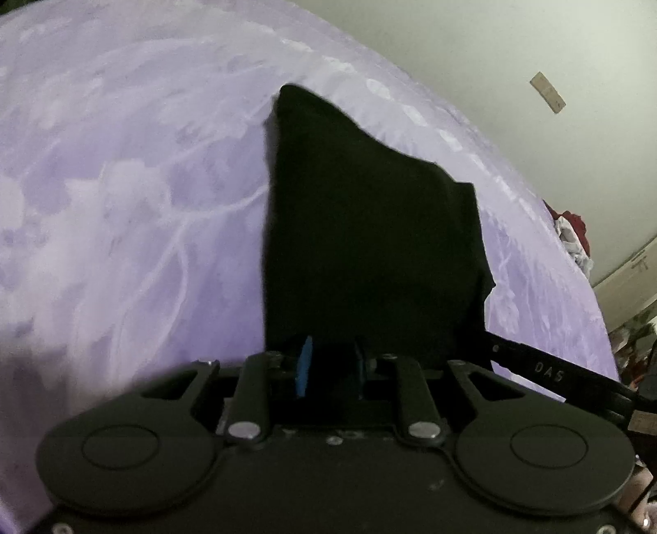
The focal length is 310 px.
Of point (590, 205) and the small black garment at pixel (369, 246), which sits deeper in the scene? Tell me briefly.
Point (590, 205) lies farther out.
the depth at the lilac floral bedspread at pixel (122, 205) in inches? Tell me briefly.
Maybe 5.1 in.
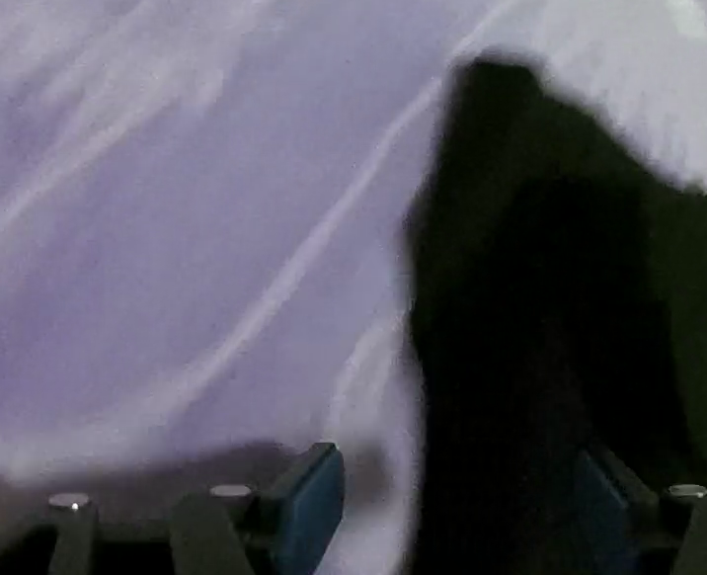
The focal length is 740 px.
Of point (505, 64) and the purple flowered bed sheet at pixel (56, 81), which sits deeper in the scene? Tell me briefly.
Point (505, 64) lies farther out.
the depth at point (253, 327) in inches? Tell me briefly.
Maybe 7.0 in.
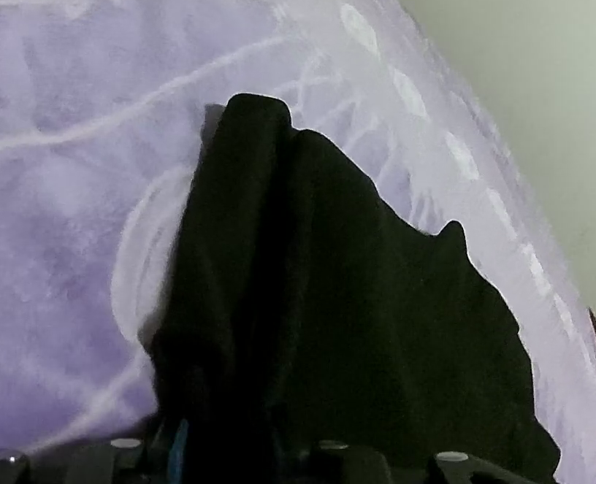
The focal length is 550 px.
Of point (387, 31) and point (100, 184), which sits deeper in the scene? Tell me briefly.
Point (387, 31) lies farther out.
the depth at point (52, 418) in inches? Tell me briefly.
Maybe 4.0 in.
